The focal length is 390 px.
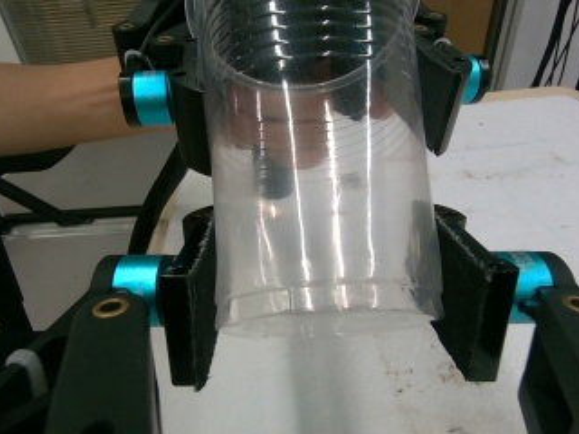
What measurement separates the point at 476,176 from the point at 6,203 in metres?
1.977

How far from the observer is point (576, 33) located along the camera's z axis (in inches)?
48.57

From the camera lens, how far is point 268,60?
80 mm

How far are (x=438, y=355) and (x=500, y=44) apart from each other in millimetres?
1951

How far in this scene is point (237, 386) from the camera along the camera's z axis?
0.688ft

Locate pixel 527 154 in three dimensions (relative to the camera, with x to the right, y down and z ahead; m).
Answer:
(0.243, -0.064, 0.407)

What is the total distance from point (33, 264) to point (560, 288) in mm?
1778

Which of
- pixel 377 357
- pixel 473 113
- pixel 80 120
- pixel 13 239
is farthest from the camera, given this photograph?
pixel 13 239

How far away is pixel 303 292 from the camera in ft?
0.234

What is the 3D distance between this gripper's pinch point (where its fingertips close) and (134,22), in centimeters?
9.7

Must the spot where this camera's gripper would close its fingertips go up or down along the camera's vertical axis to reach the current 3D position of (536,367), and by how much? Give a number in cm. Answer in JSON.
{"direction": "down", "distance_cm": 2.1}

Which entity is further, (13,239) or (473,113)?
(13,239)

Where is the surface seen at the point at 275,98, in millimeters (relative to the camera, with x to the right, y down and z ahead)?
(-3, -24, 79)

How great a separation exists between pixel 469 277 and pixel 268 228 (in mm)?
40

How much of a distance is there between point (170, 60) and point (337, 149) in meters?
0.083

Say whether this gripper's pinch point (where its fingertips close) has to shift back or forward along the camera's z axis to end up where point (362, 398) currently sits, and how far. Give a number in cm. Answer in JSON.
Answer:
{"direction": "forward", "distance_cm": 8.6}

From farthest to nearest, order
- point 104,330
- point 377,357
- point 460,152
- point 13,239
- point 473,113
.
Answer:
point 13,239
point 473,113
point 460,152
point 377,357
point 104,330

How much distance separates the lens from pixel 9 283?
0.550m

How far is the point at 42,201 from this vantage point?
156.4 centimetres

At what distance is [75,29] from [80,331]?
247.6 centimetres

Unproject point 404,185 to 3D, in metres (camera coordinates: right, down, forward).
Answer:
(0.023, -0.006, 0.080)

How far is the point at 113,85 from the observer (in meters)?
0.283

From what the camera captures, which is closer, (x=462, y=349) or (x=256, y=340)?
(x=462, y=349)

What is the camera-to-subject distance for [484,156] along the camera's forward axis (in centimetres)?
40.9

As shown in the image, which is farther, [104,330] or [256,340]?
[256,340]

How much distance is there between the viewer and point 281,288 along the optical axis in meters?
0.073

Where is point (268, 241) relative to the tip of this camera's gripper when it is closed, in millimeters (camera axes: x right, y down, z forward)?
(-10, -2, -37)
